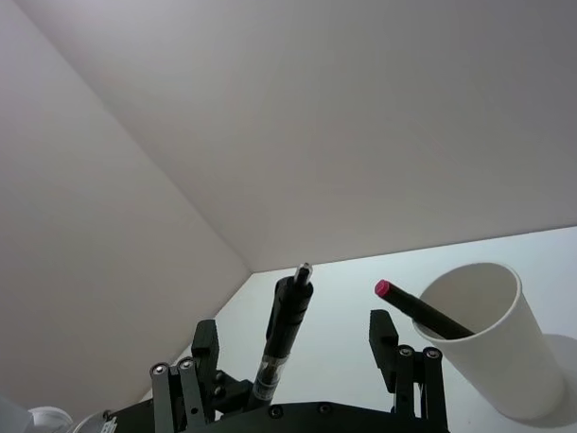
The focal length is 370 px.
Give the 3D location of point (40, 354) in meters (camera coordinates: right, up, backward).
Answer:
(-0.442, -0.245, -0.652)

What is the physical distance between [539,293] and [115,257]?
722mm

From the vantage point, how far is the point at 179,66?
63.6 cm

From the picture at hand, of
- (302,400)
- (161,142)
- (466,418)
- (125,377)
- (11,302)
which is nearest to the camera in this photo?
(466,418)

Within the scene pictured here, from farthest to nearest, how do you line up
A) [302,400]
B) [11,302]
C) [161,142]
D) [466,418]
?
[161,142] > [11,302] > [302,400] > [466,418]

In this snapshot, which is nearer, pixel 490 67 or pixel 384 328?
pixel 384 328

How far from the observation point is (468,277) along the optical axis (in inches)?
12.84

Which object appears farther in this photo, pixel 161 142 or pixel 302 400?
pixel 161 142

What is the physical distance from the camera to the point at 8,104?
67.3 cm

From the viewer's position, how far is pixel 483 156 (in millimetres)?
452

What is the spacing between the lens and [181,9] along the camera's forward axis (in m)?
0.55

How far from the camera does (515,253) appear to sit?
0.47m

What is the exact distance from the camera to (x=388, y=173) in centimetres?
55.6

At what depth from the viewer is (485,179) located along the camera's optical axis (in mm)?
471

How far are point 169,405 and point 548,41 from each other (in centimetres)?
41.9

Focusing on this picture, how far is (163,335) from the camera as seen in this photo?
81.2 cm

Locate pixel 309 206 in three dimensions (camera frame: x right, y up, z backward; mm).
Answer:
(40, 19, -706)

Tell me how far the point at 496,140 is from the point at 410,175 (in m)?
0.13

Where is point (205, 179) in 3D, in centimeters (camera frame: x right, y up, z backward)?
(-18.8, 8.5, -84.6)

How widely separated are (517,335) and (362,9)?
0.36 meters

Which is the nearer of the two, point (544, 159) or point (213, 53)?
point (544, 159)

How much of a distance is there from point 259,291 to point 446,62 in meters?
0.61

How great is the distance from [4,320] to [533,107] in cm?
83.0
